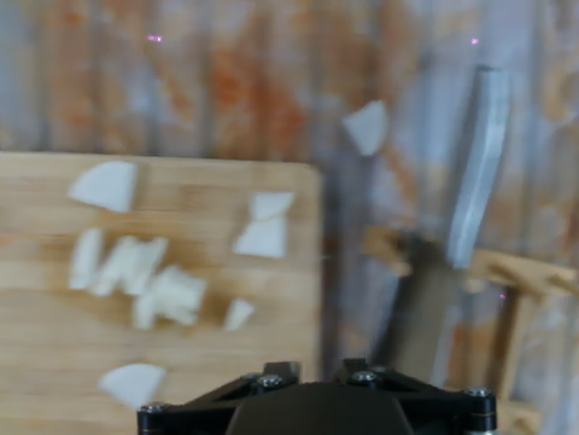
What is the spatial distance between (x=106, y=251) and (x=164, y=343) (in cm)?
8.0

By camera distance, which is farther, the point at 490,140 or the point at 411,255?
the point at 411,255

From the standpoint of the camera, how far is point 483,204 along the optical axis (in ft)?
1.03

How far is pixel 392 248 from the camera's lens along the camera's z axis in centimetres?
38.9

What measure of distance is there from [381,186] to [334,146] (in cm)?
4.6

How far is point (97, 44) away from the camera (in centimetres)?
40.8

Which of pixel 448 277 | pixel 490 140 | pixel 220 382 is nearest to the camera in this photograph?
pixel 490 140

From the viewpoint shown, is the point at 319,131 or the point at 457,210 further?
the point at 319,131

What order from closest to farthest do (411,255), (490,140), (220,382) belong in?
1. (490,140)
2. (411,255)
3. (220,382)

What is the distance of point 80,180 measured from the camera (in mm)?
394

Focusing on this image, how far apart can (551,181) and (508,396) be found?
0.562 feet

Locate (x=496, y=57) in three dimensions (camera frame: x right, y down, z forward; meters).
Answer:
(0.152, -0.117, 0.394)

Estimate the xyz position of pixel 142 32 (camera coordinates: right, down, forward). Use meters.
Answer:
(-0.106, -0.134, 0.405)

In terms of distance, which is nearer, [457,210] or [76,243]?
[457,210]

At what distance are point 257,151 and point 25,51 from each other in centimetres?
18.2

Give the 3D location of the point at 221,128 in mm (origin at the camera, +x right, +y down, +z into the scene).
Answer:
(-50, -66, 409)

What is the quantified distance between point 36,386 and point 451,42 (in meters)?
0.40

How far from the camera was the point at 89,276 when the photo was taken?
379mm

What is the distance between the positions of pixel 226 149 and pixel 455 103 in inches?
6.84

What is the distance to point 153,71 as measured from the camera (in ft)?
1.34

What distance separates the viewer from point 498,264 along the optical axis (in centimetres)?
39.5

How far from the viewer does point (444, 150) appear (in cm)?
40.3

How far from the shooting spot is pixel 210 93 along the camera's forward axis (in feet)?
1.34
